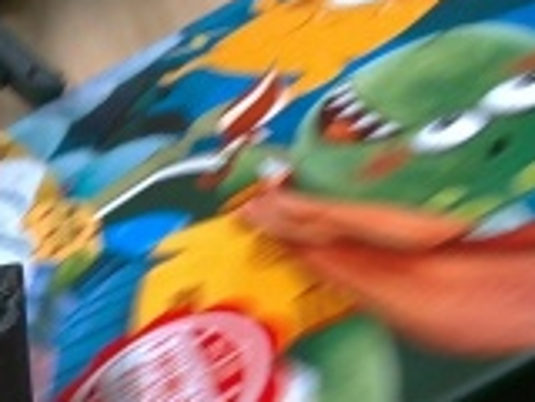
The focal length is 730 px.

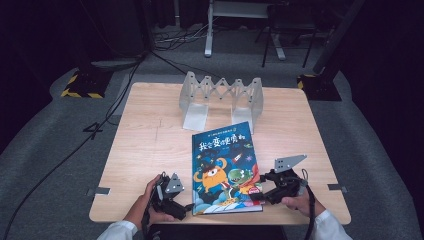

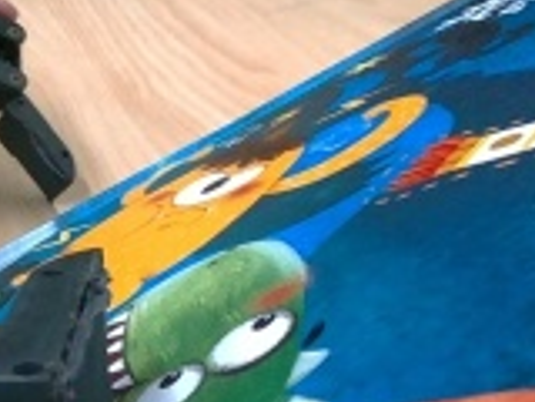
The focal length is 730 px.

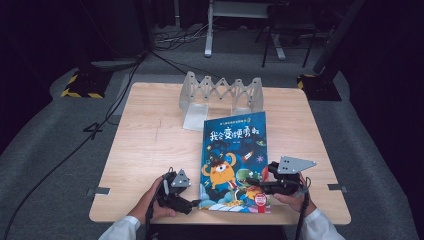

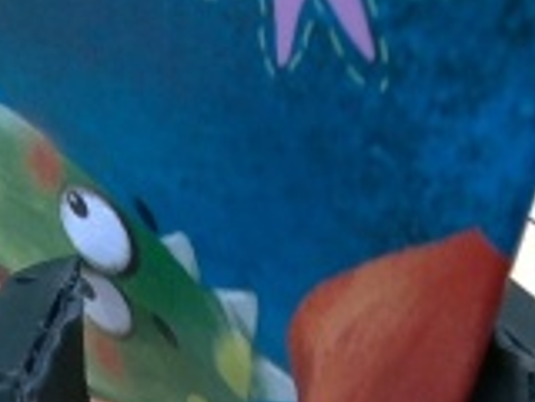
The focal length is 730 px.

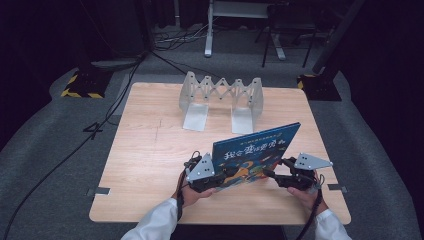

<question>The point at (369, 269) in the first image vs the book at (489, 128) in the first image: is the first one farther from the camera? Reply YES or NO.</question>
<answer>NO</answer>
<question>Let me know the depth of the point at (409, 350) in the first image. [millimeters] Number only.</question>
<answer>86</answer>
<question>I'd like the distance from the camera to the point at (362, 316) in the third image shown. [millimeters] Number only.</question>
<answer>101</answer>
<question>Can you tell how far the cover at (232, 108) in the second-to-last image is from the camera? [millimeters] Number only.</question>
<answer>70</answer>
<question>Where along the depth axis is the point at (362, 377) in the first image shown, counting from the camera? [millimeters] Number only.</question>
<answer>85</answer>
